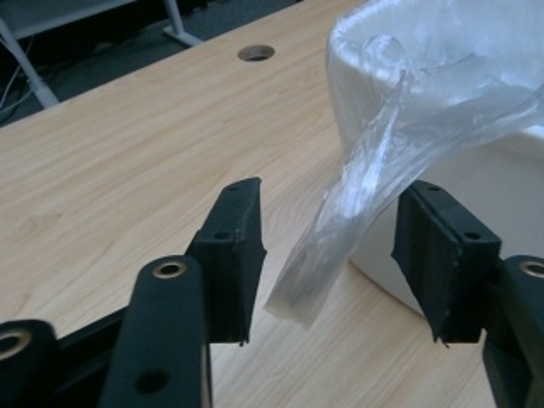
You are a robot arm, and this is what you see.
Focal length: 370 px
Please tell me the depth of point (383, 174) as seen from the camera. (Unit: centimeters)
9.2 cm
Who's closer to the camera, point (310, 379) or the bin near (485, 196)?
The bin near (485, 196)
Less than 9 cm from the camera: is that where point (351, 85) is?
No
How far back from the lens is point (220, 99) (centimeters)?
42.5 cm
From the camera, how far is the bag near (349, 230) (centimeters)?
8.9 cm
Of point (398, 121) and point (480, 160), which one is farther from the camera?
Point (480, 160)
How far away from the viewer does point (412, 249) sit (centimeters)?
9.4 cm
